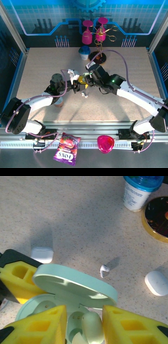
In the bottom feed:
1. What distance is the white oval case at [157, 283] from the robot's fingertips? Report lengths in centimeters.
It's 27.2 centimeters.
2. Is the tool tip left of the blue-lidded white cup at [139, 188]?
Yes.
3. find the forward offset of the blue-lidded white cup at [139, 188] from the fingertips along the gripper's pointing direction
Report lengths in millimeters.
309 millimeters.
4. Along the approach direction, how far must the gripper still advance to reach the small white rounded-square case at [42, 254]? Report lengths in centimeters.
Estimated 25.7 centimeters.
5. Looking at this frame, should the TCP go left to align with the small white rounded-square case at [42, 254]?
Yes.
